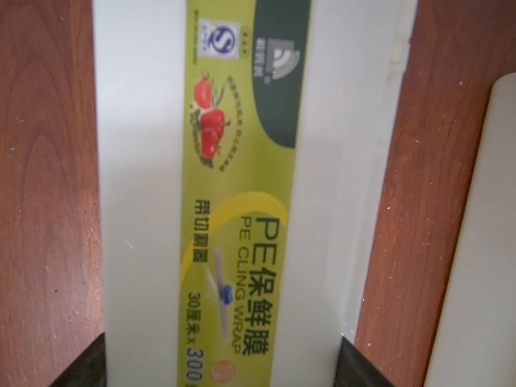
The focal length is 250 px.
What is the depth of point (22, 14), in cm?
13.2
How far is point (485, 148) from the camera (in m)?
0.159
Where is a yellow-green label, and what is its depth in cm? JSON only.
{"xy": [246, 16], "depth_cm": 5.7}
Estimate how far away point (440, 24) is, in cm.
15.4
